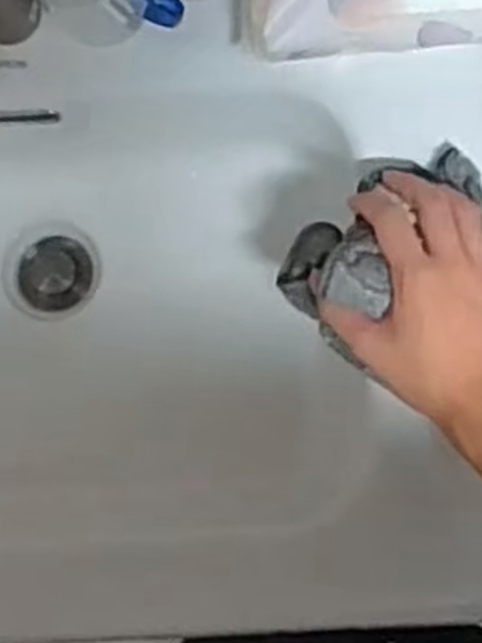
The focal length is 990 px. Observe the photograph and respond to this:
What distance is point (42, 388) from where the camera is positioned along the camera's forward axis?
2.645 feet

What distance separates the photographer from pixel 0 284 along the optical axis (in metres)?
0.792

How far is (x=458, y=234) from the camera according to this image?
1.893 ft

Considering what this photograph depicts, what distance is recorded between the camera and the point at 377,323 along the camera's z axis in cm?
58.9

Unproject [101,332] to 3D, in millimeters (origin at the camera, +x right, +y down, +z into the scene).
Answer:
(-110, 7, 804)

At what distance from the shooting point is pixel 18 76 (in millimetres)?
681

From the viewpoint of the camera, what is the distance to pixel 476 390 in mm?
561

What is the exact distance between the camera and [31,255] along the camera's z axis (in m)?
0.791

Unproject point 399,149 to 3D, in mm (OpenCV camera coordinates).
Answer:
(106, -115, 648)

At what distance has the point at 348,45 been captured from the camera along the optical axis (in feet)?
2.124

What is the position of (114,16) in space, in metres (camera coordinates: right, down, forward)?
(-0.088, -0.210, 0.666)

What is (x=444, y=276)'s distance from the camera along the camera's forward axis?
56.1 cm

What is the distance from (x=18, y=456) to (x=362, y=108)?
38.5 centimetres
